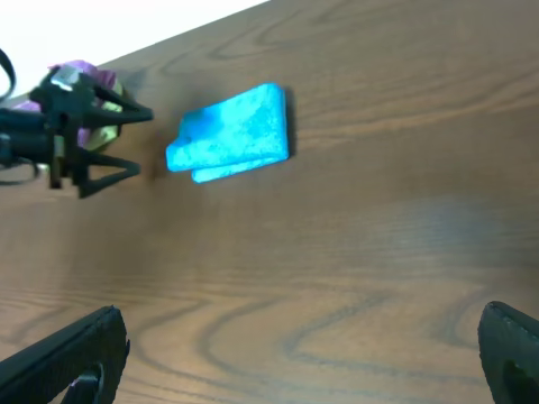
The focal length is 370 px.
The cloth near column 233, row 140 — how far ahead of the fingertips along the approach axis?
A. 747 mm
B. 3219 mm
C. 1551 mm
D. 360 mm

D. 360 mm

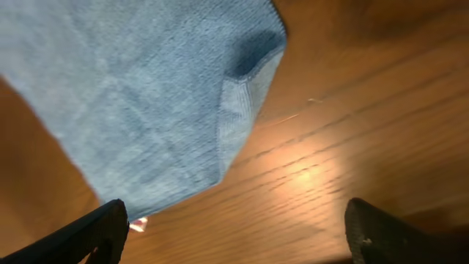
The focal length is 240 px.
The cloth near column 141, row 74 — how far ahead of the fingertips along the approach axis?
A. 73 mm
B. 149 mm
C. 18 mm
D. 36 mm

B. 149 mm

